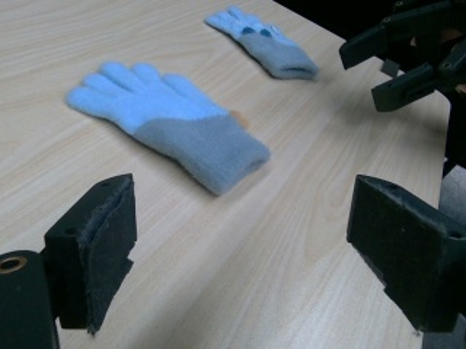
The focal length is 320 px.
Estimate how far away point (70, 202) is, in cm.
16.0
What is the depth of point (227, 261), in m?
0.163
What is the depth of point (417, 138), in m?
0.300
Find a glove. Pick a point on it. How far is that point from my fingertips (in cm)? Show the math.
Where the fingertips would meet: at (242, 195), depth ~ 11.4 cm
Glove: at (152, 103), depth ~ 21.1 cm
Ahead = object depth - fingertip depth = 21.1 - 11.4 = 9.7 cm
Right of the fingertips ~ -5.2 cm
Down from the fingertips ~ -5.5 cm
Distance = sqrt(ahead**2 + right**2 + down**2) = sqrt(9.7**2 + (-5.2)**2 + (-5.5)**2) = 12.3 cm
